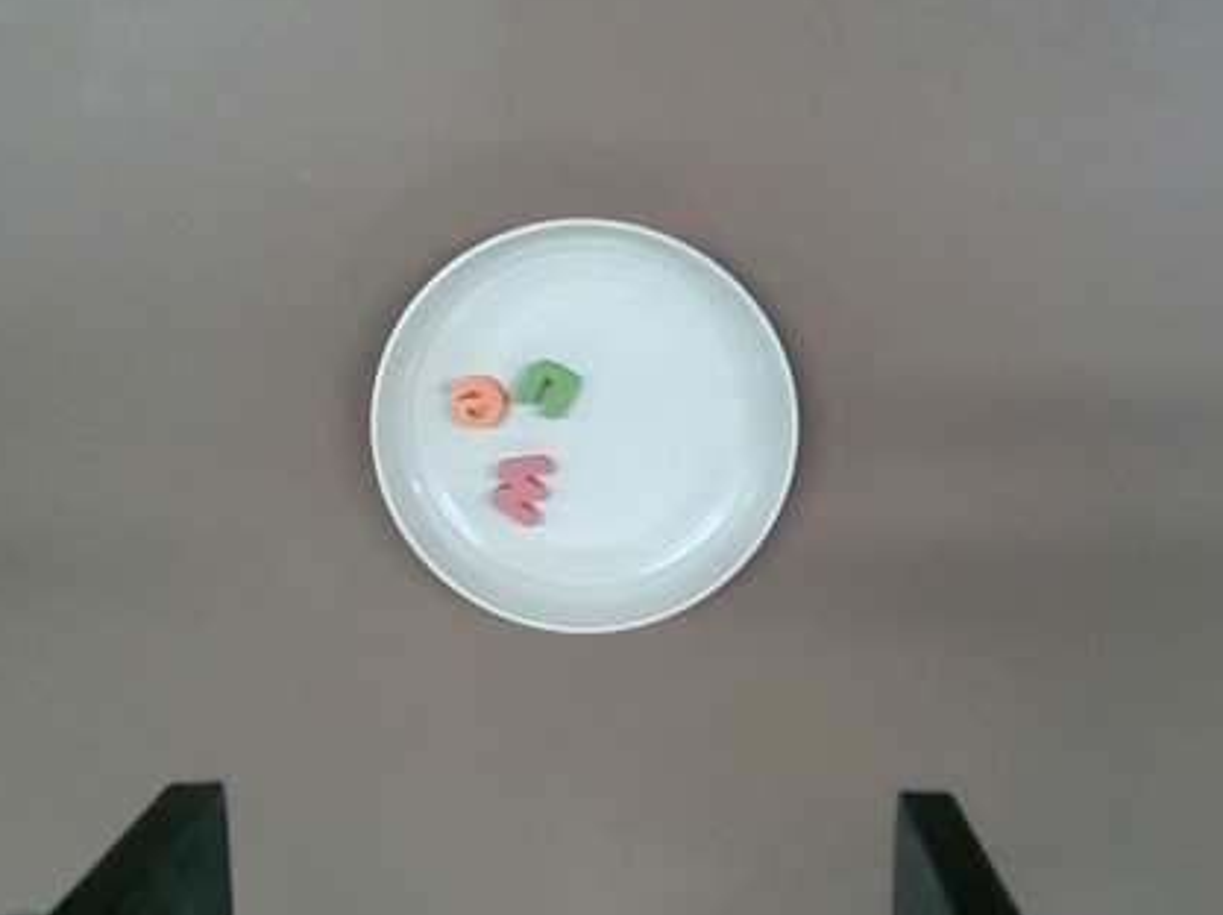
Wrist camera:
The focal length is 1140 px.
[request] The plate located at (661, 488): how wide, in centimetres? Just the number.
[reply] 19.8
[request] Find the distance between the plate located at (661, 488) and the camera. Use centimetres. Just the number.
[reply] 55.5
